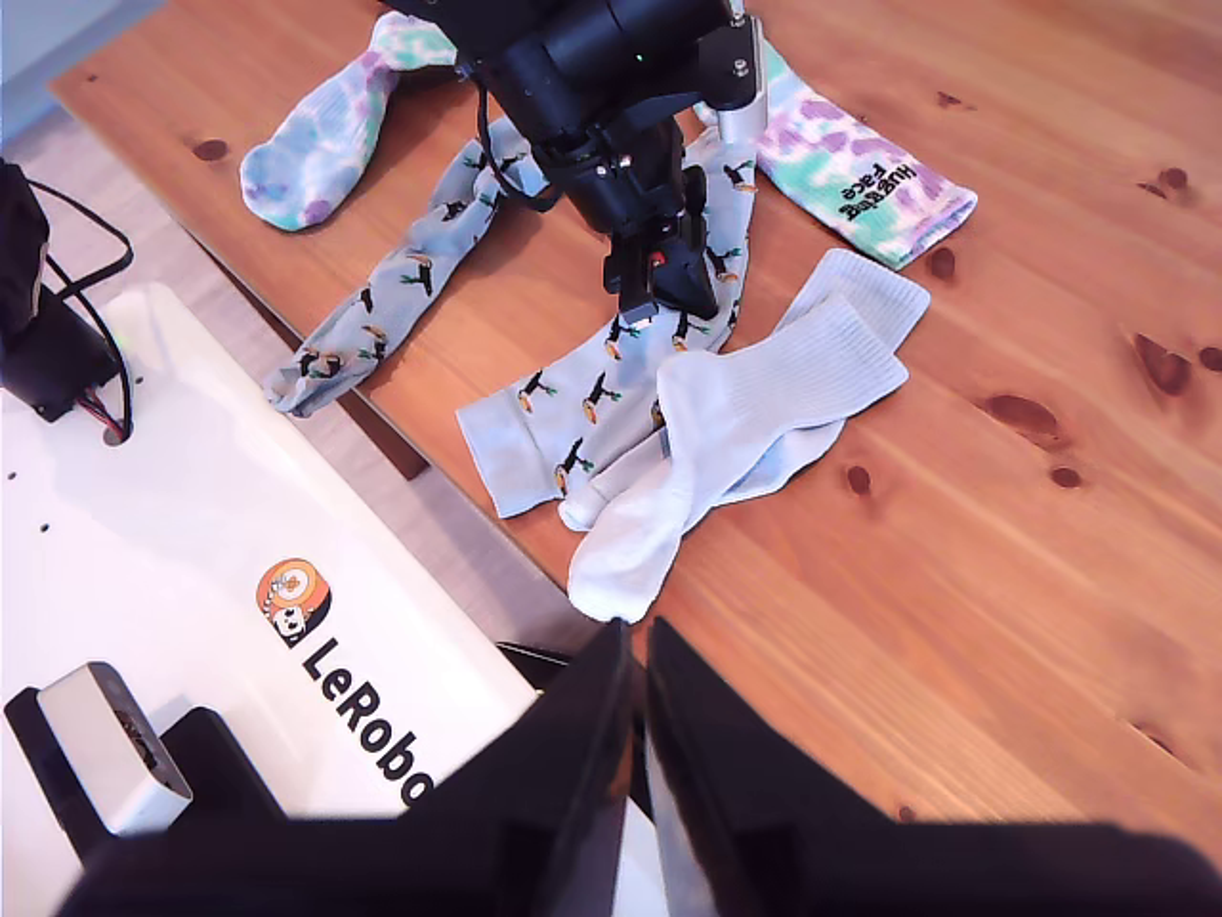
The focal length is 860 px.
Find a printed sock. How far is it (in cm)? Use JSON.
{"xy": [298, 172], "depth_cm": 60.9}
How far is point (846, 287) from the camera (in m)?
0.503
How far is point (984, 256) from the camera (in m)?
0.511
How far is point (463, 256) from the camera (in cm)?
56.7
